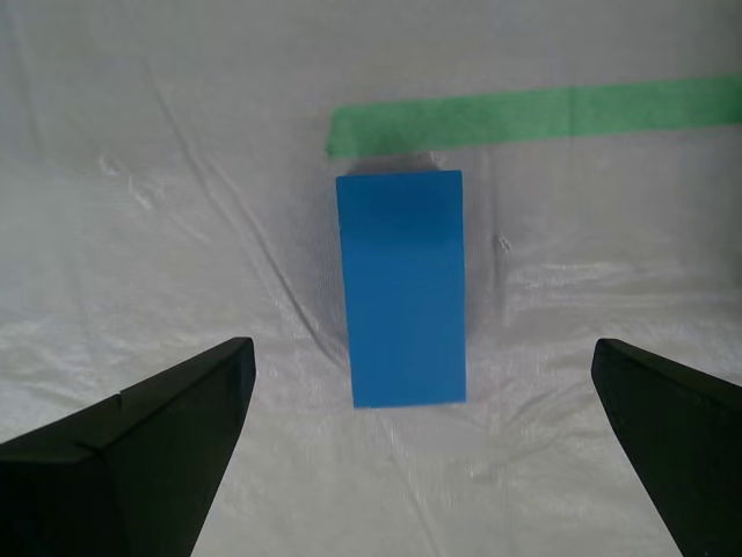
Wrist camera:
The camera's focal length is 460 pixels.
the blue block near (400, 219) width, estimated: 3.9 cm.
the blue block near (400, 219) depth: 14.5 cm.
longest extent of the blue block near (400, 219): 7.8 cm.
